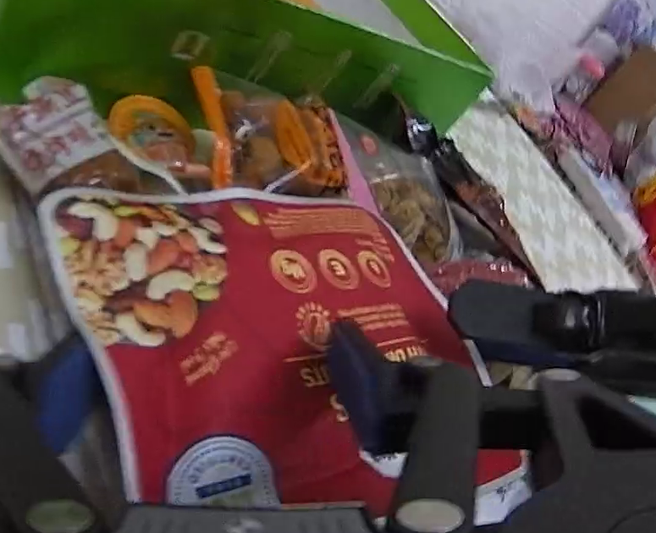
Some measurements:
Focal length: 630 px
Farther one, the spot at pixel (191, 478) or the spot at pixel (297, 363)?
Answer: the spot at pixel (297, 363)
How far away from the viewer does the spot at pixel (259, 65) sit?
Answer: 24.1cm
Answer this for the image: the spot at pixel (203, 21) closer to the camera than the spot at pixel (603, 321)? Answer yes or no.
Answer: no
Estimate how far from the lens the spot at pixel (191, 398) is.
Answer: 14.0cm
